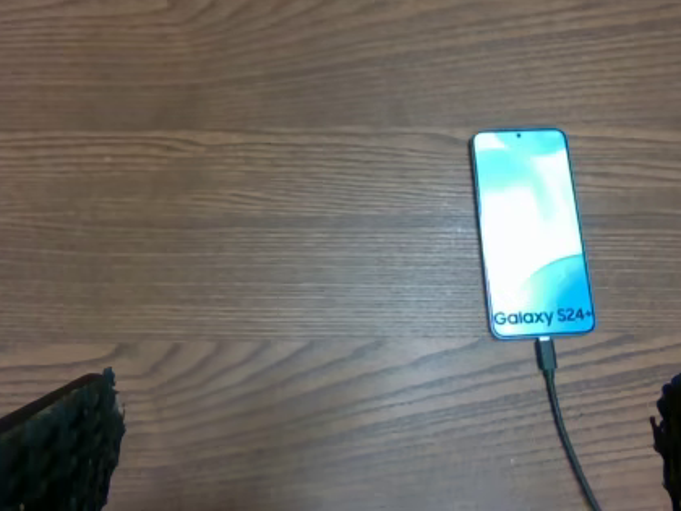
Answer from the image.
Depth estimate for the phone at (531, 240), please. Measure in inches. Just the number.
15.3
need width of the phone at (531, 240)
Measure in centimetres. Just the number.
7.4
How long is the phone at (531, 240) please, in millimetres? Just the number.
155
